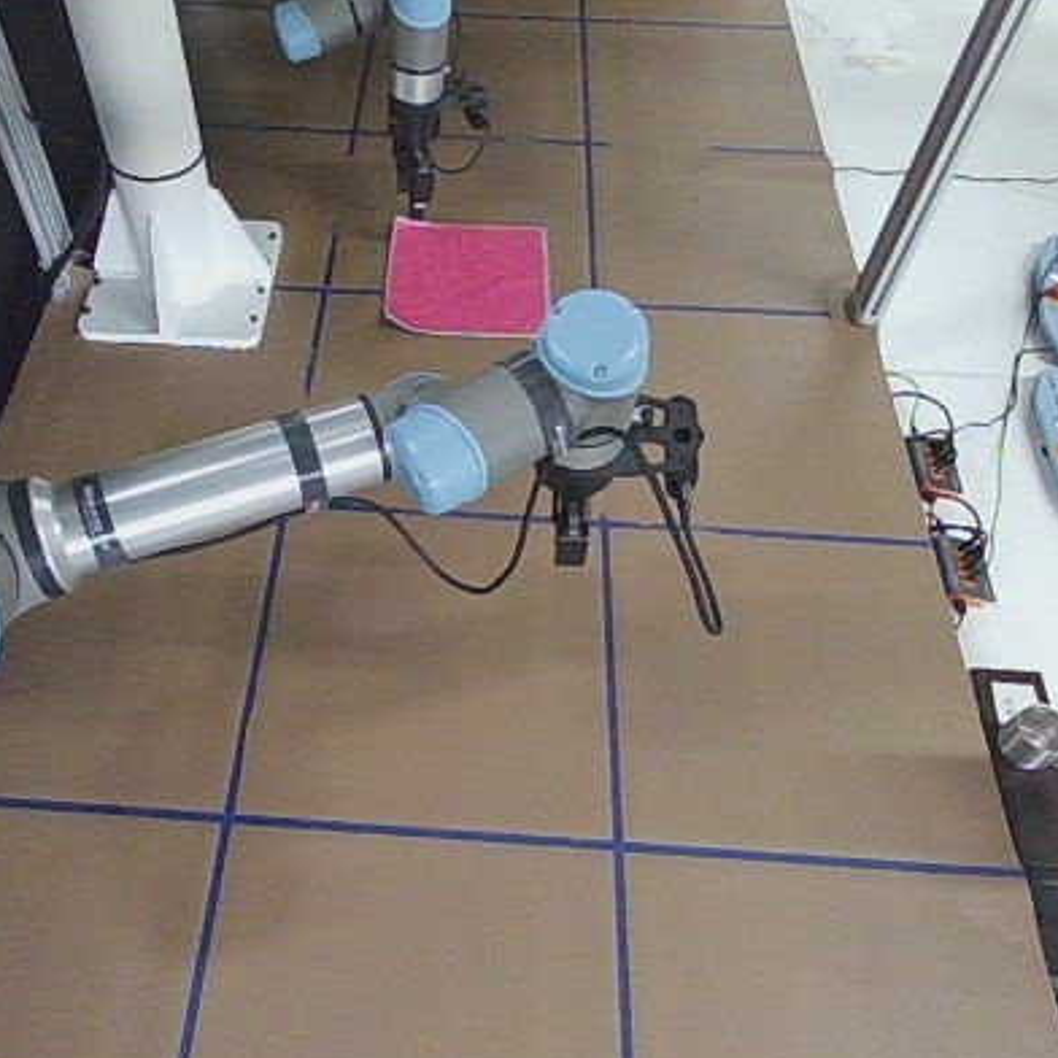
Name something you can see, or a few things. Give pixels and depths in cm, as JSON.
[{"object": "black metal plate", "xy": [1045, 813], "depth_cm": 106.2}, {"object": "small metal cup", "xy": [1029, 738], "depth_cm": 107.8}, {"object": "white pedestal column", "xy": [120, 1], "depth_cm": 108.6}]
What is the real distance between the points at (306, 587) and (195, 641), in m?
0.142
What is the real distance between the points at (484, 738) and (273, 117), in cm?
118.7
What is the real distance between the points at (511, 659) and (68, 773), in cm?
49.1
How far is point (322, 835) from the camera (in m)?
1.009
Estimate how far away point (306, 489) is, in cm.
78.9
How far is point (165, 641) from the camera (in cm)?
113.8
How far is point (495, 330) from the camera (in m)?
1.424
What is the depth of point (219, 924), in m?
0.961
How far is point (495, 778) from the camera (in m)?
1.046
